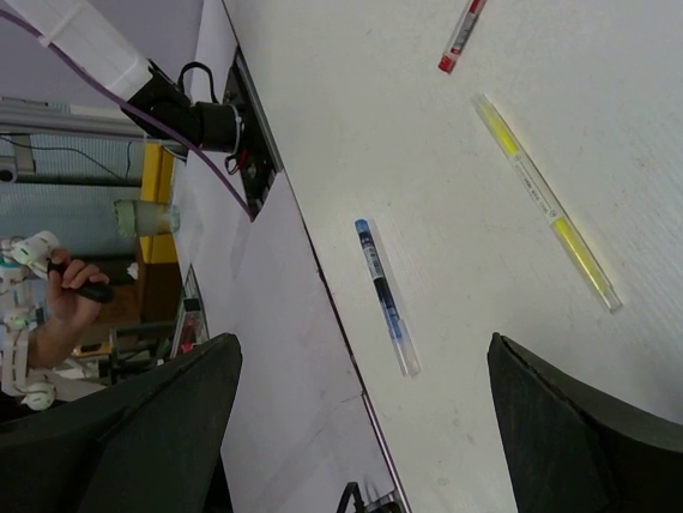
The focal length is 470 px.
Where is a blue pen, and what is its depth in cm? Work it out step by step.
Location: (398, 332)
Edge pixels: (359, 219), (413, 374)
Apparent size = √((413 - 359)² + (374 - 219)²) = 164 px
Actual size ≈ 14.1 cm
Depth = focal length · actual size / apparent size = 470 · 14.1 / 164 = 40.4 cm
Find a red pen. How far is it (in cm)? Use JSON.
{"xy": [461, 32], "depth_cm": 29.4}
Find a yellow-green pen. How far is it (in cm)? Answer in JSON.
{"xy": [542, 194], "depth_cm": 25.9}
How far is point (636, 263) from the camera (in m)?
0.219
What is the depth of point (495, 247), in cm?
29.2
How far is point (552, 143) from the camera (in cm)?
25.2
